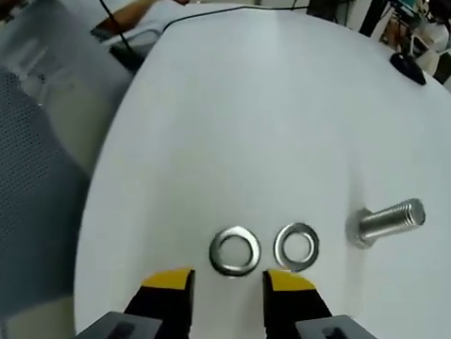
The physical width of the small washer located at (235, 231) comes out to 3.4 cm.
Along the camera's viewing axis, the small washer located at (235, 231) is 13.5 cm out.
